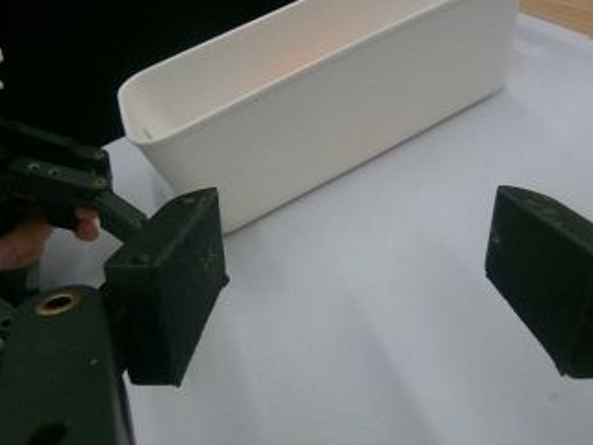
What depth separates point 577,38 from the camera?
33.5 centimetres

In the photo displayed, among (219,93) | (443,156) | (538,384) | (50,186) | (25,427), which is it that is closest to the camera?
(25,427)

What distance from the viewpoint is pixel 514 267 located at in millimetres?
90

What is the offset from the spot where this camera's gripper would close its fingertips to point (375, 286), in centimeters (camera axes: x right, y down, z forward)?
(2.9, 3.1, 12.4)

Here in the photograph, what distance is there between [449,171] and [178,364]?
0.805ft

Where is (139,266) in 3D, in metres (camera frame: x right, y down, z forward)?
(-0.026, 0.007, 0.071)

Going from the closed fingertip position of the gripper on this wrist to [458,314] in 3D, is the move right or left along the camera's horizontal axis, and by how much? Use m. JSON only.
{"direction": "right", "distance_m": 0.069}

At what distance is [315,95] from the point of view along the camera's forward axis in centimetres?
24.5

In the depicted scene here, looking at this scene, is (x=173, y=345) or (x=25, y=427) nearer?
(x=25, y=427)

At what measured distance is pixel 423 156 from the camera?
0.965 ft

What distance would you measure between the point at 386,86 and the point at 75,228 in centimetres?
21.0

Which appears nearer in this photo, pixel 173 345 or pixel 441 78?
pixel 173 345

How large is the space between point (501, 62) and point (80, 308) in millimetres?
319

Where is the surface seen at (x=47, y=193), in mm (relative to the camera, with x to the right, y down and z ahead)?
(-130, -15, 220)

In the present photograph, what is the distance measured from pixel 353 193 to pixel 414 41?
108 millimetres

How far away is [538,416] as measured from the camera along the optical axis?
0.17 metres

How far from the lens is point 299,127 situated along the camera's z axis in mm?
256

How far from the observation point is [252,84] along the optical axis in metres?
0.32

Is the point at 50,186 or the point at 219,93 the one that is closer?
the point at 50,186

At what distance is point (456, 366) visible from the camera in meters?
0.19

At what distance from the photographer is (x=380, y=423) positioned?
18.6cm

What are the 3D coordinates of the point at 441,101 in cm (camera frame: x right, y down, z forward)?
(10.8, -9.0, 29.0)

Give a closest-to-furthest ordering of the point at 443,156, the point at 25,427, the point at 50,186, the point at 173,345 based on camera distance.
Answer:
the point at 25,427
the point at 173,345
the point at 50,186
the point at 443,156

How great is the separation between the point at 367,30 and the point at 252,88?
107 mm

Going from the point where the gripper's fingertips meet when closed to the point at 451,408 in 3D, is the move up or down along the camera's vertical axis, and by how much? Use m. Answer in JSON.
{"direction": "down", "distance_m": 0.080}

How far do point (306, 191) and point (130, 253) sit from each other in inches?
8.96

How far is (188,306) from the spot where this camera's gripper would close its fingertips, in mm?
49
